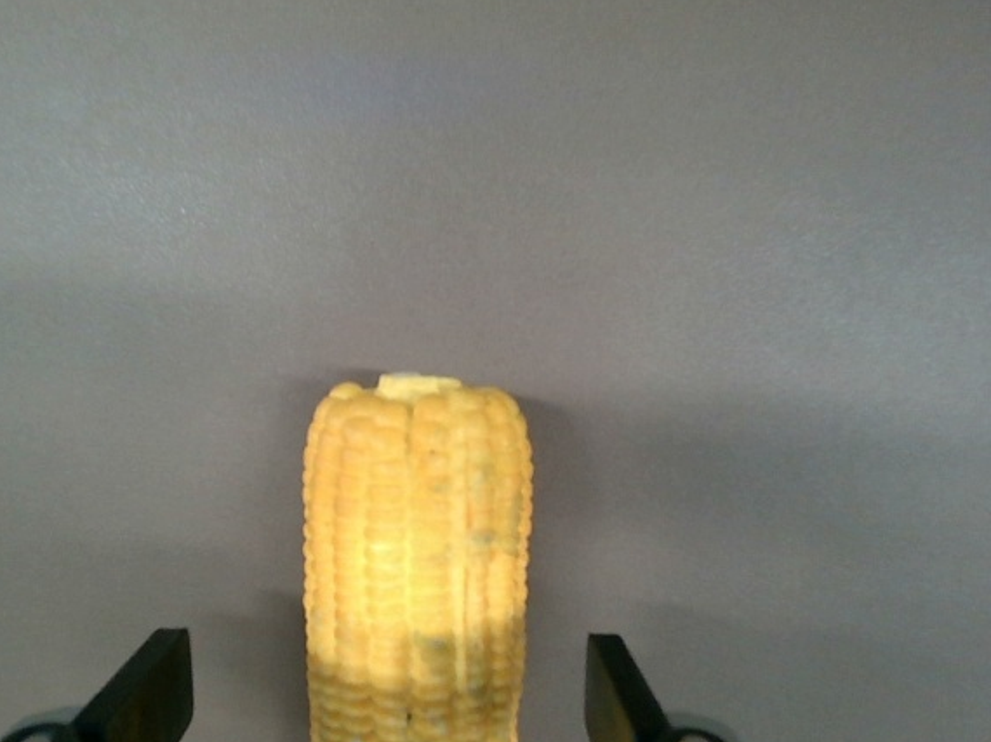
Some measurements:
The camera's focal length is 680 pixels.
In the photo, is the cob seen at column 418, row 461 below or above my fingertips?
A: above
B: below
A
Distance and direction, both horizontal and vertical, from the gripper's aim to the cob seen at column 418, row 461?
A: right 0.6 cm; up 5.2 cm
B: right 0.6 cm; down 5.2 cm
A
